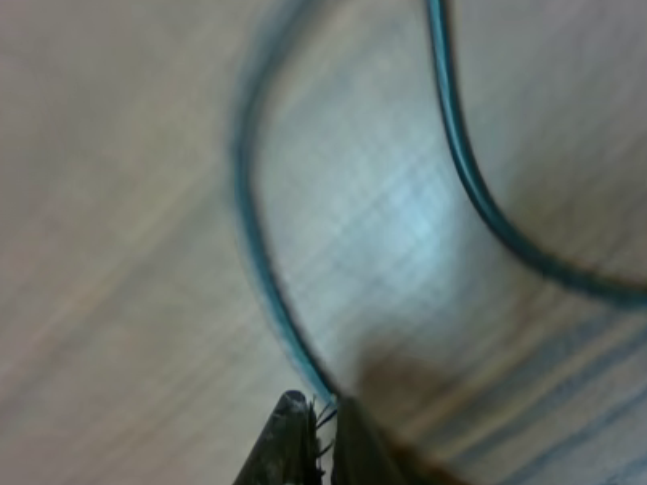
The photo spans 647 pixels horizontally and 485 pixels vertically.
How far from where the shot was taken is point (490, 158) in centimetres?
12.5

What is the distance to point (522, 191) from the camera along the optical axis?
12.3cm

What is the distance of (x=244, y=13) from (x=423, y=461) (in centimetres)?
12.9

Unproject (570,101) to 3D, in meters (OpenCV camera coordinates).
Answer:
(0.058, -0.033, 0.119)

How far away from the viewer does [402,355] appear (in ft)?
0.435

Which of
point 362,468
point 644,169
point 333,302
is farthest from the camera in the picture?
point 333,302

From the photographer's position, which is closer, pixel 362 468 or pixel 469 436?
pixel 362 468

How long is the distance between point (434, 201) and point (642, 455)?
74 millimetres

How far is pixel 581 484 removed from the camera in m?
0.120

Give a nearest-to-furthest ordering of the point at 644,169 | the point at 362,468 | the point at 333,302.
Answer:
the point at 362,468 → the point at 644,169 → the point at 333,302

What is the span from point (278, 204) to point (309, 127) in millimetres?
22

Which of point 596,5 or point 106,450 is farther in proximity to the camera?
point 106,450

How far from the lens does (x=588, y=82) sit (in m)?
0.118

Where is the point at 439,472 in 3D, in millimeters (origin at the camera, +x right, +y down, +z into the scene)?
(29, 58, 130)

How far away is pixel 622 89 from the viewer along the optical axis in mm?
116

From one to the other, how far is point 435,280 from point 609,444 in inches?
2.12

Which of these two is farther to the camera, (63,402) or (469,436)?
(63,402)

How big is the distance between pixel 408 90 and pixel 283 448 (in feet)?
0.304

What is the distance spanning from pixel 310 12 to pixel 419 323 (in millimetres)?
87

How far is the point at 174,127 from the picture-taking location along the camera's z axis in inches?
5.98

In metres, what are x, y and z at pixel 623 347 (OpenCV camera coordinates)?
(0.068, 0.024, 0.117)

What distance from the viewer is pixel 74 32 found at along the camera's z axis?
0.162 metres

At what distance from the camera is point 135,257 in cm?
15.7
